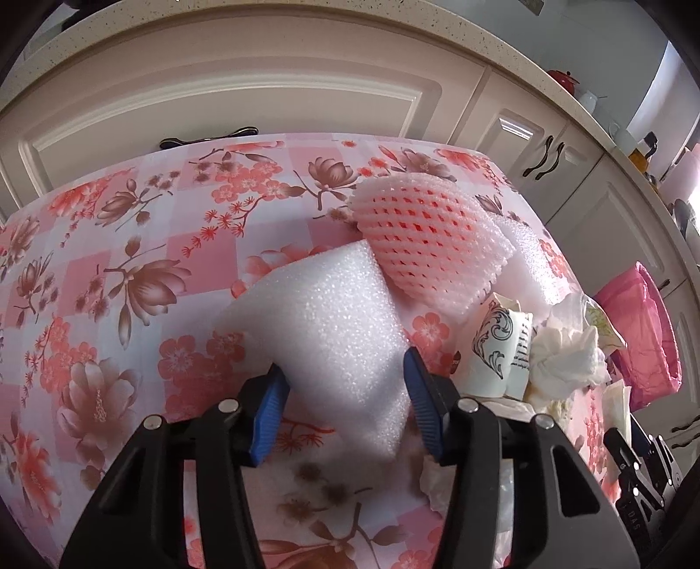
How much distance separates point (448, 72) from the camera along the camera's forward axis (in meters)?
0.26

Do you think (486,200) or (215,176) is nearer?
(215,176)

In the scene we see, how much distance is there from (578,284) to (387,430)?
1.132 feet

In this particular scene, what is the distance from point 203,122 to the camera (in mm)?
246

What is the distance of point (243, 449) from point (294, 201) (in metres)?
0.20

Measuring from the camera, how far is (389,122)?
32.7cm

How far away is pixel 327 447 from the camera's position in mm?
132

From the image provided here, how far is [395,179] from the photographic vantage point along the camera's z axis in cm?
16.0

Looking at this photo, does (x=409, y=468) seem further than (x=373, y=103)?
No

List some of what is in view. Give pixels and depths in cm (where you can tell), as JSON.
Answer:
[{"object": "white foam block", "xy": [324, 315], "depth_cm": 10.6}, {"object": "printed paper cup", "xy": [495, 346], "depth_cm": 12.6}, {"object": "pink foam net", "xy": [429, 245]}]

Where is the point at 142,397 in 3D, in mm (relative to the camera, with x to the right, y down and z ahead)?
(-124, 66, 118)

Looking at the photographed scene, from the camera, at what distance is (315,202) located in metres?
0.22

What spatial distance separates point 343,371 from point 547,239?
1.158 feet

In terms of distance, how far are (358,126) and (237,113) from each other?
16.1 centimetres

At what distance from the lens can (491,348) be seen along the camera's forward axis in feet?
0.42

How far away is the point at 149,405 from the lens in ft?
0.38

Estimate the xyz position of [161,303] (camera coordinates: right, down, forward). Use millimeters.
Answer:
(-126, 11, 150)

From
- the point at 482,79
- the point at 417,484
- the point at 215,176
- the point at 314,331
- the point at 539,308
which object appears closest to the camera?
the point at 314,331
